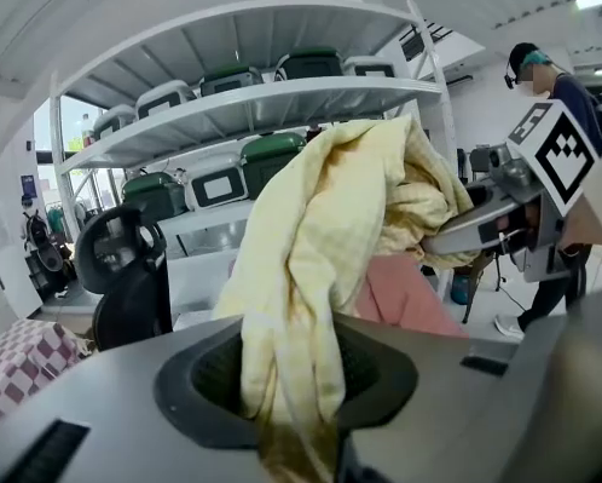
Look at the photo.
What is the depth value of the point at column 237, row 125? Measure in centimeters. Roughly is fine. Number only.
84
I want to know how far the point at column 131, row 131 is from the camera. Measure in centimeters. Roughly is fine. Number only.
42
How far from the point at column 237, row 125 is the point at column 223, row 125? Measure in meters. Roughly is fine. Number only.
0.10
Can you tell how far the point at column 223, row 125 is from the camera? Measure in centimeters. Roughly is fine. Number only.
76
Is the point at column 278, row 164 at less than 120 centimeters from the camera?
yes
